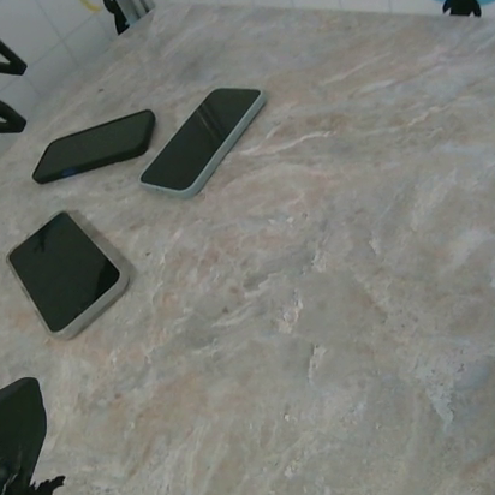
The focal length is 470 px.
1. Ignoring the half of the frame that the grey-cased phone at (x=69, y=272) is missing from, which half remains to look at, left or right?
Left.
2. Which side of the photo is the grey-cased phone at (x=69, y=272) on, left or right?
Left.
3. Plotting raw top-origin pixel (x, y) centers on a standard y-up chart, which point sits nearer the chart's bottom, the green-cased phone at (x=203, y=139) or the grey-cased phone at (x=69, y=272)?
The green-cased phone.
